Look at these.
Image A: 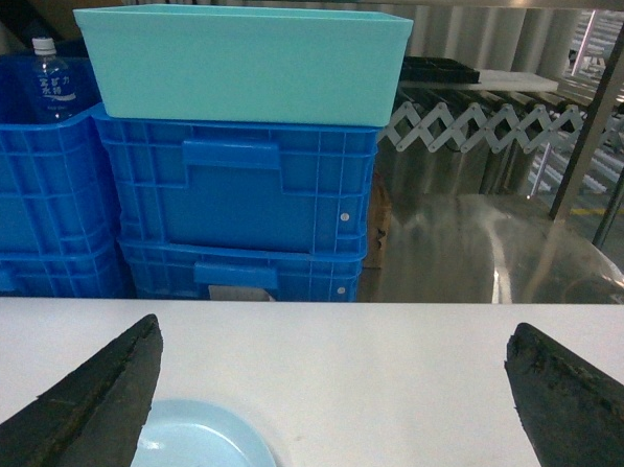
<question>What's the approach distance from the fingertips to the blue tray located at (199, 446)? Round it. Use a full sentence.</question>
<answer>The approach depth from the fingertips to the blue tray located at (199, 446) is about 13 cm.</answer>
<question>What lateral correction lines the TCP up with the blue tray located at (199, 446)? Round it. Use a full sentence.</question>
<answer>The left/right gap between the gripper fingers and the blue tray located at (199, 446) measures 9 cm to the left.</answer>
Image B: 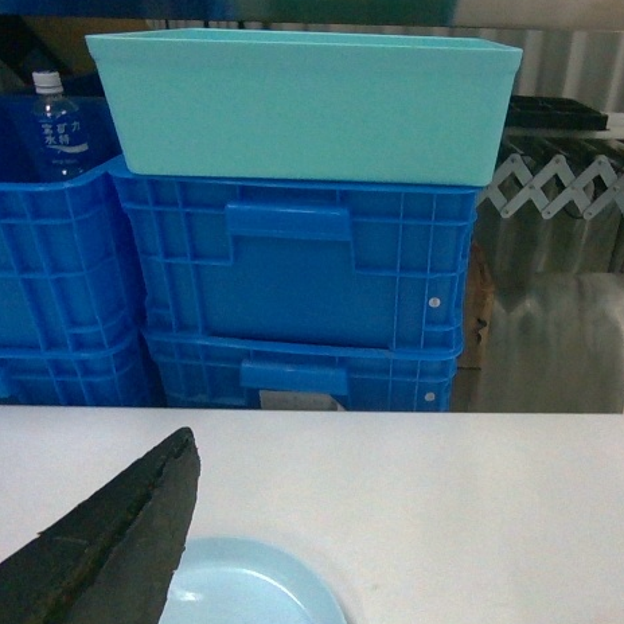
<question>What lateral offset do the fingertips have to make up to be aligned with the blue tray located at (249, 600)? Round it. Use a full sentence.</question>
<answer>I need to move sideways to line up with the blue tray located at (249, 600), and the move is 9 cm to the left.</answer>
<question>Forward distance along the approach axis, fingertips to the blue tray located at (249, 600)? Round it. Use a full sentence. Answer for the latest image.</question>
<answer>Along the tool axis, the blue tray located at (249, 600) sits beyond the tool tip by 13 cm.</answer>
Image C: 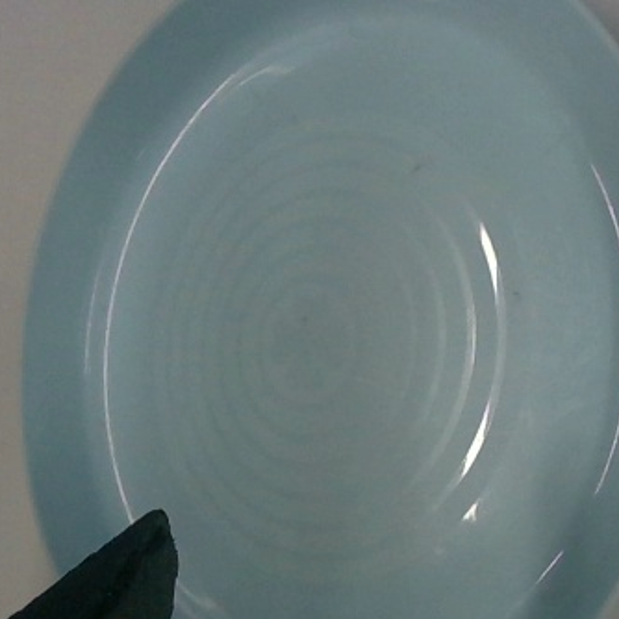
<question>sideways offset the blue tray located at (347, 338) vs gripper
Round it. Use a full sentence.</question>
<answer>For the fingers to line up with the blue tray located at (347, 338), the hand should shift 3 cm to the left.</answer>
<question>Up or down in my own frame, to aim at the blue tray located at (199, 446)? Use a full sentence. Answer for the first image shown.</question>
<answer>In the gripper's camera frame, the direction toward the blue tray located at (199, 446) is down.</answer>
